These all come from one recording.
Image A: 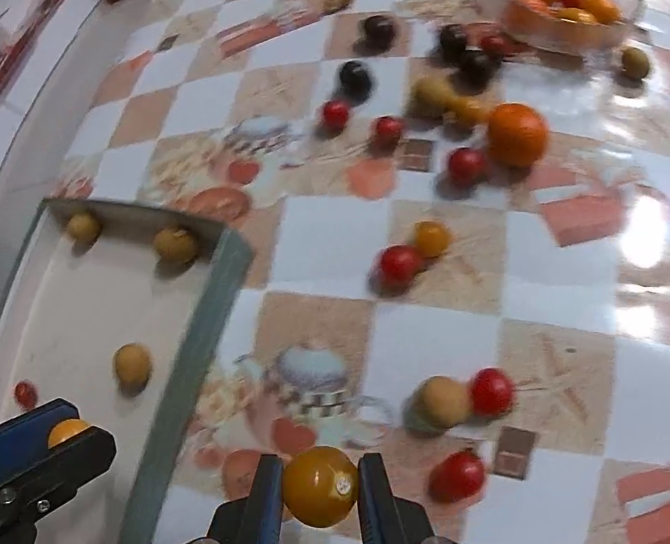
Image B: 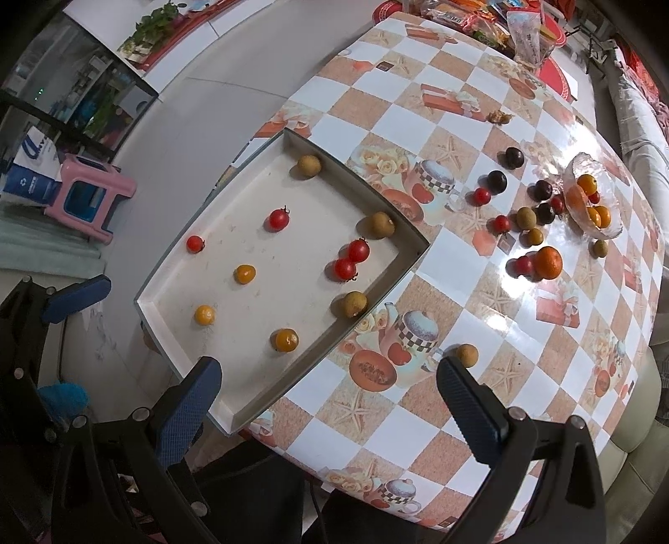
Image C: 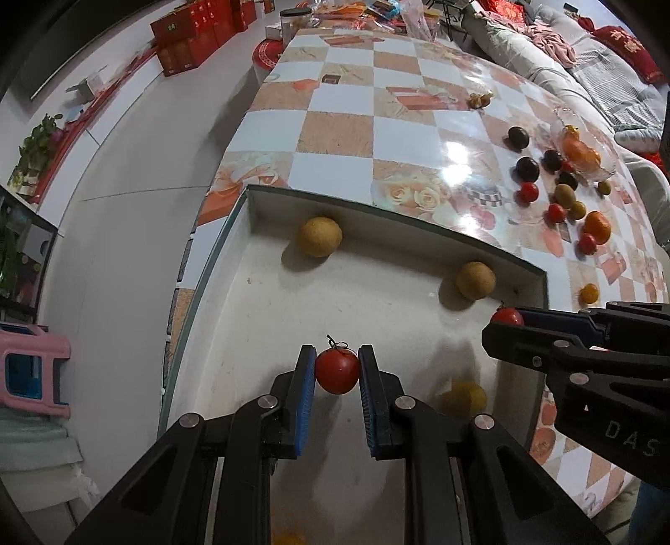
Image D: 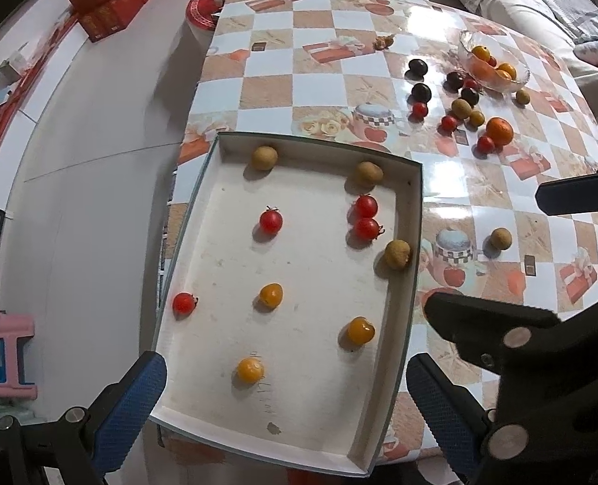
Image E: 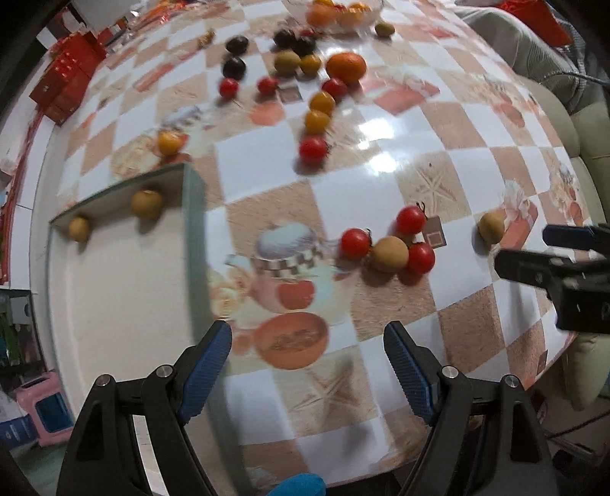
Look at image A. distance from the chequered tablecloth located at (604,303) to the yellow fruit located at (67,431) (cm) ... 25.8
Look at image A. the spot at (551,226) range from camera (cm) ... 21.7
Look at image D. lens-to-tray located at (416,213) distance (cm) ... 25.9
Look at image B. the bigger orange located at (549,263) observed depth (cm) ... 20.9
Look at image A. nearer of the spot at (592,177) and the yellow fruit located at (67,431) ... yellow fruit located at (67,431)
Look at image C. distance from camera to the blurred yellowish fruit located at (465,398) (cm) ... 12.4
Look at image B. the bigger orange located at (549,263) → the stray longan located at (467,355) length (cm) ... 14.5
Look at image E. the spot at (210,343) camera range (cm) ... 8.9
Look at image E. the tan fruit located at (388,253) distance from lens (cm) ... 14.5
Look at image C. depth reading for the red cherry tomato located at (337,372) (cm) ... 11.1
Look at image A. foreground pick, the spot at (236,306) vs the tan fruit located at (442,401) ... tan fruit located at (442,401)
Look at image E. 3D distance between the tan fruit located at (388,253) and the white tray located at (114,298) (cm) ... 23.1
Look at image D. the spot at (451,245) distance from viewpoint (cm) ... 27.3
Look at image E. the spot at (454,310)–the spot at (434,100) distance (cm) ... 21.3
